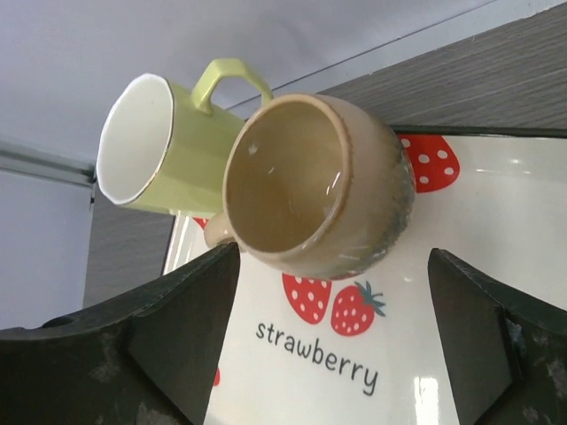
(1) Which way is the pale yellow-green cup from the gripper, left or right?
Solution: left
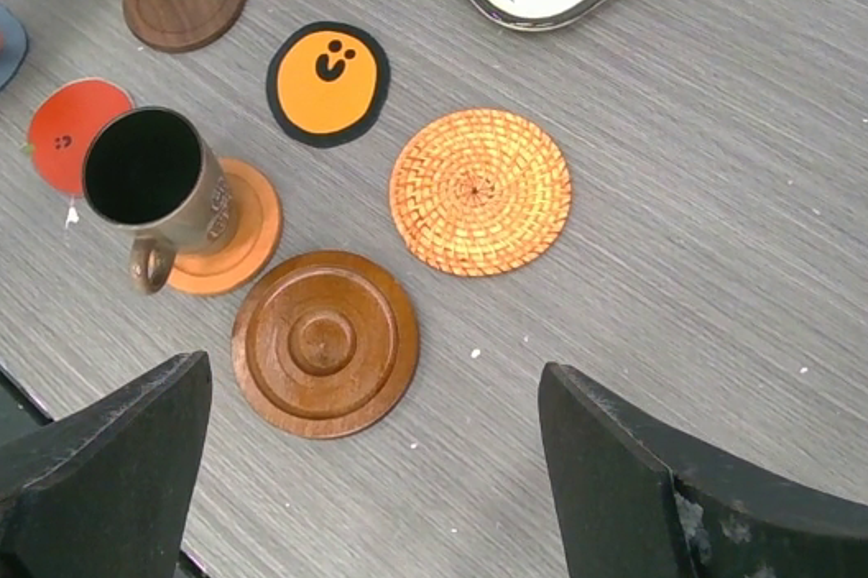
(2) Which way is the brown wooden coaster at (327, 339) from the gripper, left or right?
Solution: left
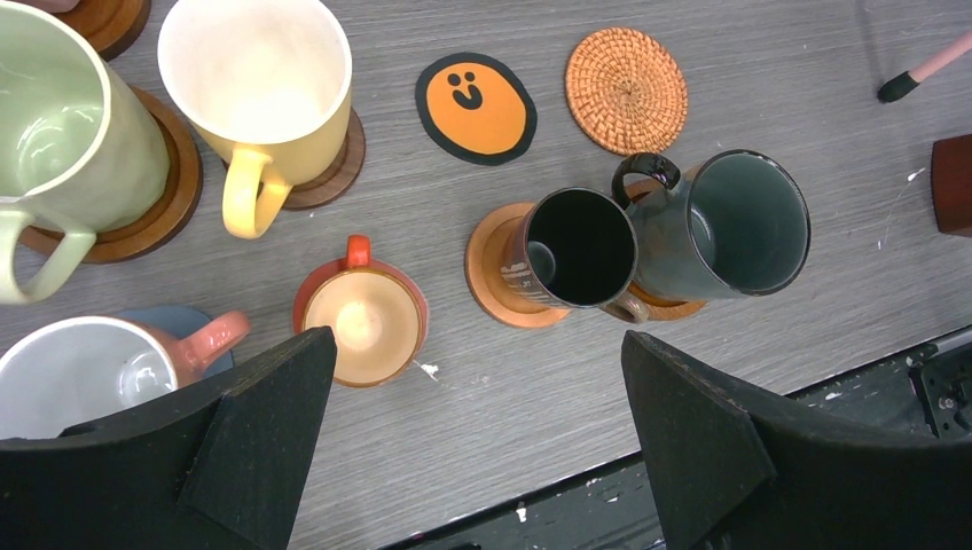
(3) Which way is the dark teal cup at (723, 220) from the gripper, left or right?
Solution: right
